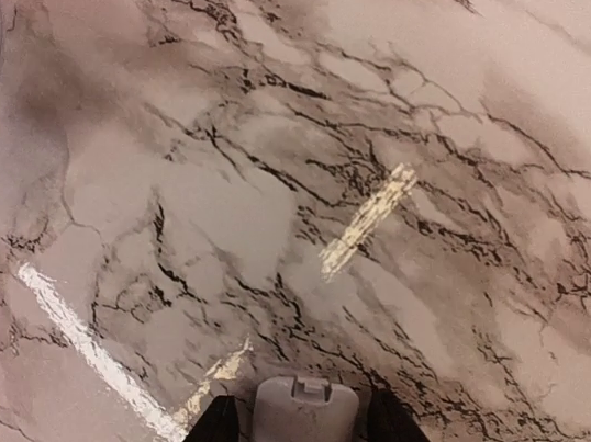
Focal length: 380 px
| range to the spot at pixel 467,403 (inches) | 4 |
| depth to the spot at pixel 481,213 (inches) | 4 |
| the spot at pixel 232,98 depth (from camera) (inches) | 4 |
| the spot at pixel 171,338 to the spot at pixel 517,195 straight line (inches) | 4 |
